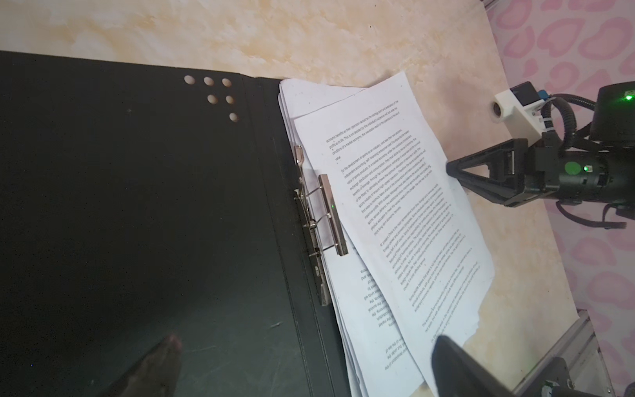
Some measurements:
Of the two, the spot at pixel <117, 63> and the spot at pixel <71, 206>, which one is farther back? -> The more distant is the spot at pixel <117, 63>.
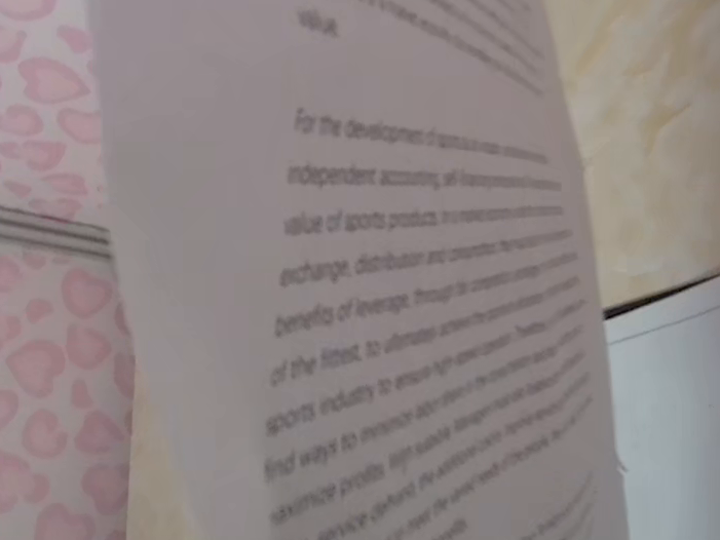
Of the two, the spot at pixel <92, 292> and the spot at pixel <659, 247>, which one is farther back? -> The more distant is the spot at pixel <92, 292>.
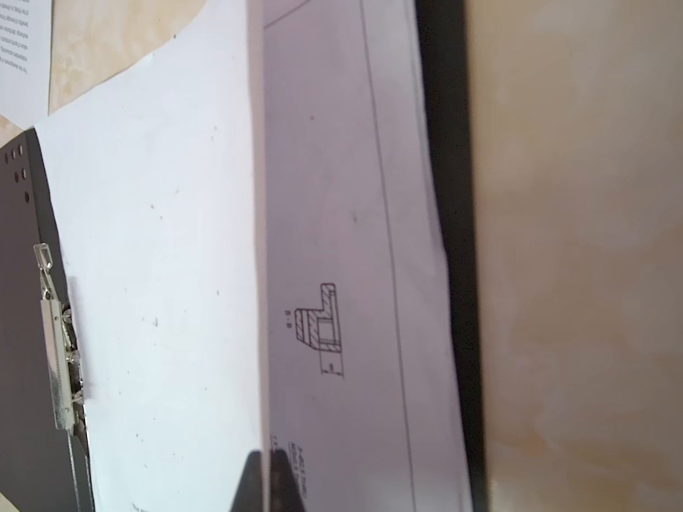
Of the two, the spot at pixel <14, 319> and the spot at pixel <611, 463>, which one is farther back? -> The more distant is the spot at pixel <14, 319>.
